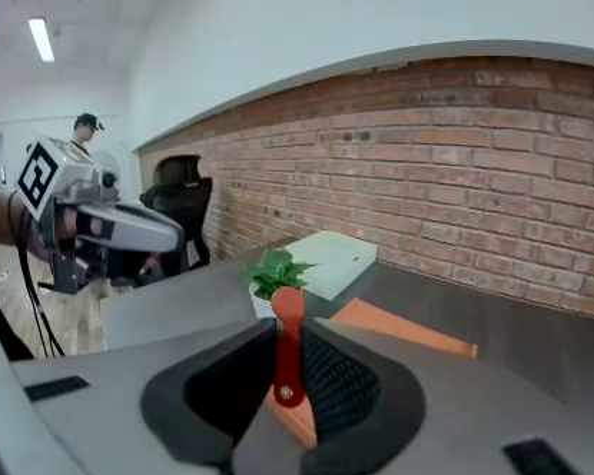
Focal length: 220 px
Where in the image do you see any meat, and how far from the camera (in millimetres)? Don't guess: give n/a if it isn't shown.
n/a
